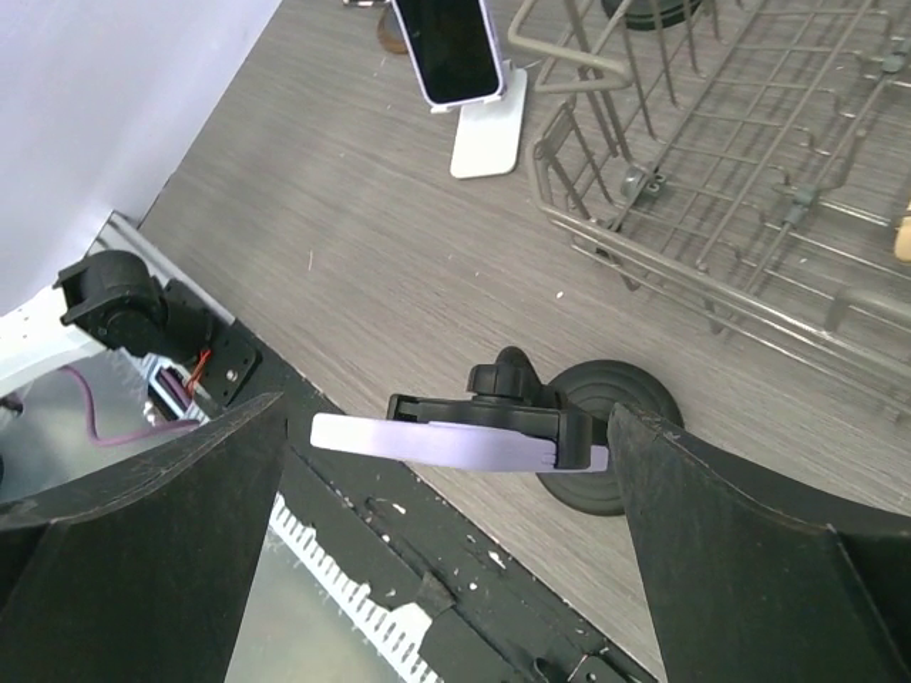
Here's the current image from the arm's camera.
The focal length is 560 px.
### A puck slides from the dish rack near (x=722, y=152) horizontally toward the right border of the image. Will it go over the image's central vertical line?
No.

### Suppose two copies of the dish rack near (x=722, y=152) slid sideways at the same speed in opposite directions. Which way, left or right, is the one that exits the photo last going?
Left.

